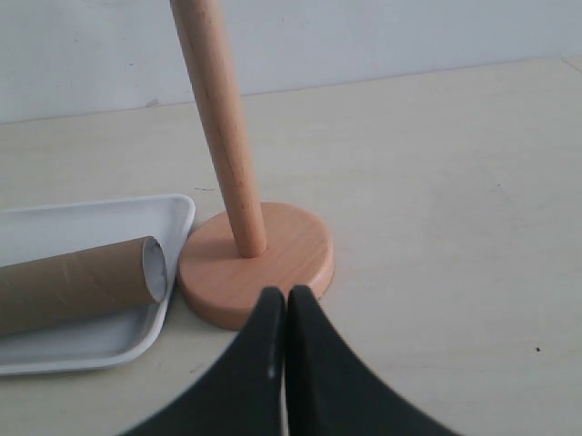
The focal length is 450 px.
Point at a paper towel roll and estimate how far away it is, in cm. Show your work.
Location: (100, 281)
Endpoints: (73, 253), (86, 317)
Size in the image = √((86 − 73)² + (317 − 253)²) = 65 px
Physical size ≈ 4.8 cm
Depth = focal length × physical size ÷ size in the image = 450 × 4.8 ÷ 65 = 33.2 cm
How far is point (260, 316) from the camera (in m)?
0.097
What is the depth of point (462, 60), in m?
0.646
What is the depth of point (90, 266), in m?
0.319
